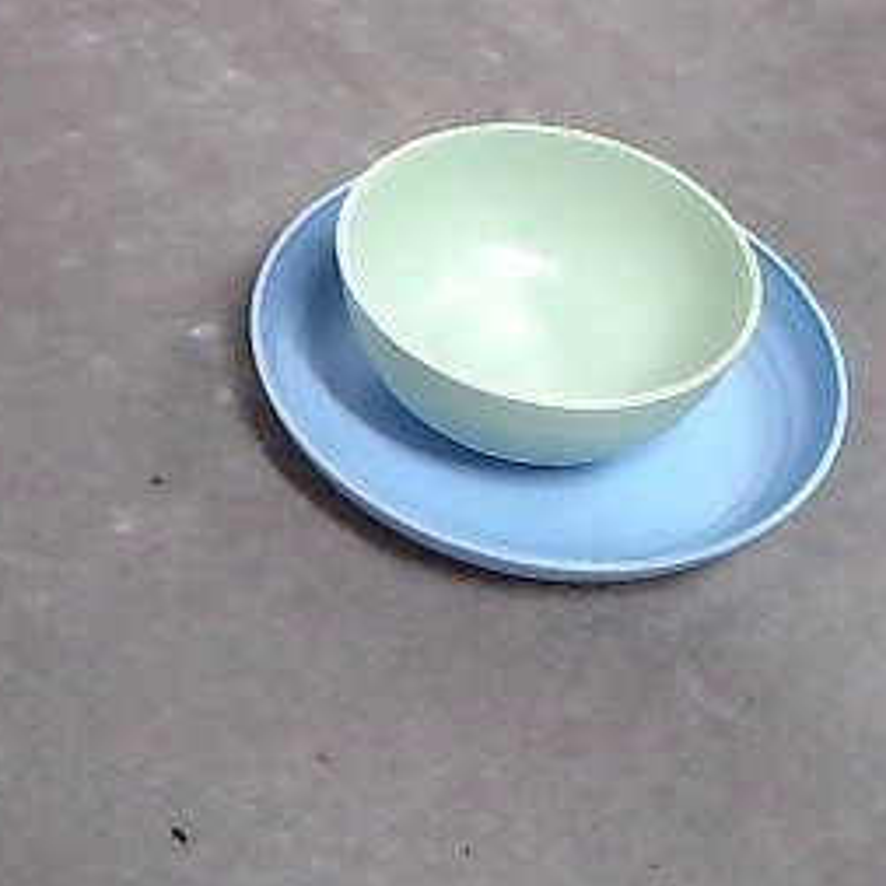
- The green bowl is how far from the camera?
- 0.563 m
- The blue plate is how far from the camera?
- 0.516 m
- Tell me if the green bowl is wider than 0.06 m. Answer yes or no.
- Yes
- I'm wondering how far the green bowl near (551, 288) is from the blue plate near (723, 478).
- 0.098 m
